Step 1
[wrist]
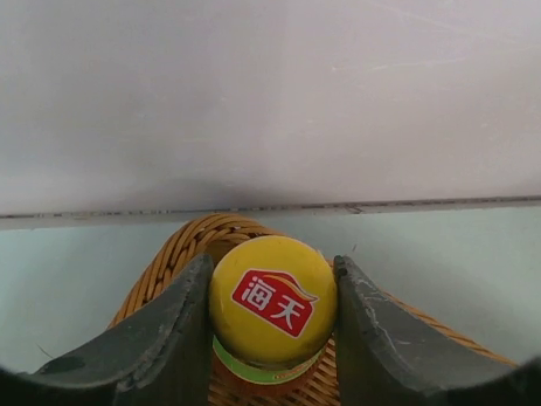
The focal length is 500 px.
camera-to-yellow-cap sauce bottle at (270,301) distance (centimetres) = 12.2
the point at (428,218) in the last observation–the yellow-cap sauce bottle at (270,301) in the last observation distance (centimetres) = 27.8
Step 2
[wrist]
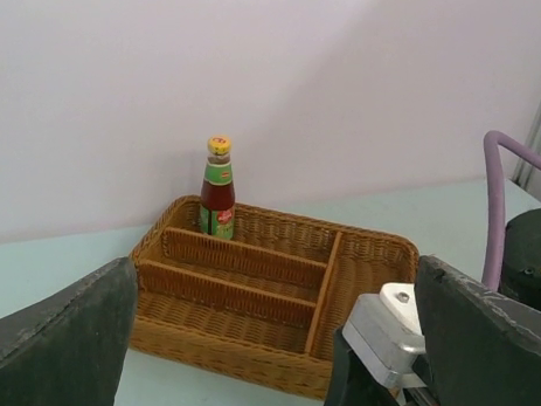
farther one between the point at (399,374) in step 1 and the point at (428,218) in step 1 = point at (428,218) in step 1
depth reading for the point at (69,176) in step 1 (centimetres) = 28.6
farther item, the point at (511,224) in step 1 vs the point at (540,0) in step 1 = point at (511,224) in step 1
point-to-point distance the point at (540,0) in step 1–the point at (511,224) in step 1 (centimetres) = 22.7
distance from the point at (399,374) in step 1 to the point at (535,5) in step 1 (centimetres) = 18.6
